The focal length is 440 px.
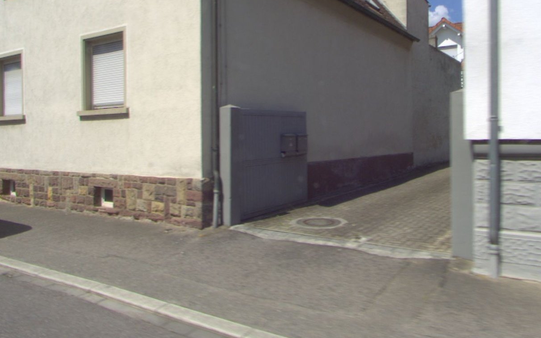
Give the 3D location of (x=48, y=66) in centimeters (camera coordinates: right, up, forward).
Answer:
(-471, 210, 939)

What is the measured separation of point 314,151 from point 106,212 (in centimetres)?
443

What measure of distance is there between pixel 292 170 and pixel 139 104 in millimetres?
3080

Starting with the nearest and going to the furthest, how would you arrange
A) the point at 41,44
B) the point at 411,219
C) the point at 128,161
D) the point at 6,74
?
the point at 411,219
the point at 128,161
the point at 41,44
the point at 6,74

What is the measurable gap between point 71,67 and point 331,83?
5.63m

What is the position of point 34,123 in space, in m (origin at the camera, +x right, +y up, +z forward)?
(-5.20, 0.98, 9.85)

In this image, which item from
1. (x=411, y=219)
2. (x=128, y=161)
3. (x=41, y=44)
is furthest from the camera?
(x=41, y=44)

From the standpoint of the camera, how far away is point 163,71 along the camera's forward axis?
7346 millimetres

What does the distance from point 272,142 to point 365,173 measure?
4.63 meters

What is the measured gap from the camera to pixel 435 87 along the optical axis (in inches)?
692

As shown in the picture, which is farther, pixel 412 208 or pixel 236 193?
pixel 412 208

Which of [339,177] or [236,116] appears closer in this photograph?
[236,116]

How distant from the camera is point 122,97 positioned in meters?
8.32

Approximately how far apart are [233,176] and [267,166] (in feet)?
3.54

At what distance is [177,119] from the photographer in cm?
723

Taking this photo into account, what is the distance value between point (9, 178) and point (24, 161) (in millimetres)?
748

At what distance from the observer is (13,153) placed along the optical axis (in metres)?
10.4

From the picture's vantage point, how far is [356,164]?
37.5 ft

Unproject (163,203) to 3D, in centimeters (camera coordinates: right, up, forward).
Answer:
(-179, -56, 750)

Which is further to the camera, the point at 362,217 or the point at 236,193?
the point at 362,217

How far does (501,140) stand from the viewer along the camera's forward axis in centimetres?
435

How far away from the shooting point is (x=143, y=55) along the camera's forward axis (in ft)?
25.2

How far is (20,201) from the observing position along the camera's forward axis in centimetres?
1020
